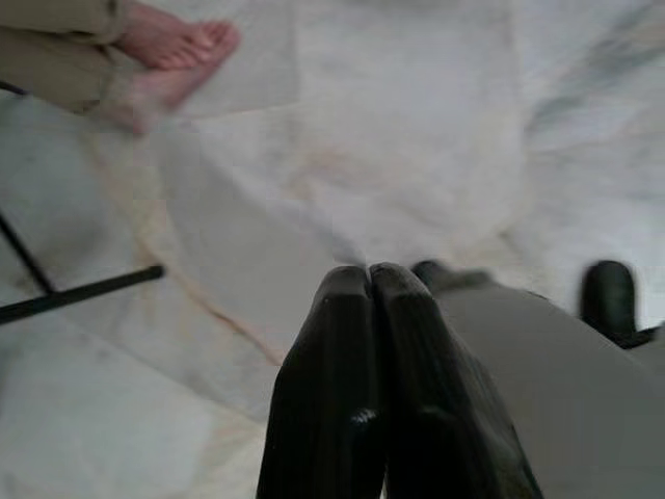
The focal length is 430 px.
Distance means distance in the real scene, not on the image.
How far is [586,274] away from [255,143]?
0.546 metres

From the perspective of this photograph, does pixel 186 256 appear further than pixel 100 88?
Yes

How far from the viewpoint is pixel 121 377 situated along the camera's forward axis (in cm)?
81.9

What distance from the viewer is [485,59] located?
24.65 inches

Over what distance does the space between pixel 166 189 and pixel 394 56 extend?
0.454 m

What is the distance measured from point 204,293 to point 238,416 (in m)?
0.228

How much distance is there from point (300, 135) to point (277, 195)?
0.339ft

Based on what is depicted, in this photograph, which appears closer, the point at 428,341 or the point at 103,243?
the point at 428,341

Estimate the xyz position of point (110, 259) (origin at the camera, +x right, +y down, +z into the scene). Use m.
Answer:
(-0.439, 0.016, 0.810)

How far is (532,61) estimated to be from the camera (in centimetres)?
61.7

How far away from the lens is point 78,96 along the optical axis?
0.613 metres

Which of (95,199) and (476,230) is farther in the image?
(95,199)

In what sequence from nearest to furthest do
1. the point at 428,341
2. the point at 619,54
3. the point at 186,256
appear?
the point at 428,341
the point at 619,54
the point at 186,256

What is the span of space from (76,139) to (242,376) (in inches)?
22.72

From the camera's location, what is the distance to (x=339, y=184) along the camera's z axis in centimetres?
66.5

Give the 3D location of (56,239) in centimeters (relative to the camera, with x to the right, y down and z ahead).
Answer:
(-57.1, -2.4, 84.9)

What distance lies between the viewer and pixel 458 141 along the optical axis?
0.632 meters

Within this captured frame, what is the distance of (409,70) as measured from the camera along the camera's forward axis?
25.32 inches

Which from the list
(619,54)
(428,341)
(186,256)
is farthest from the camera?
(186,256)

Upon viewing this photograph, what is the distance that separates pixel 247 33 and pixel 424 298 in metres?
0.721

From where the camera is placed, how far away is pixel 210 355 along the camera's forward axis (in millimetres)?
751

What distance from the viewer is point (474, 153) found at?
0.629m

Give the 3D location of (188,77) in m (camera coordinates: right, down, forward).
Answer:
(-0.237, -0.278, 0.667)
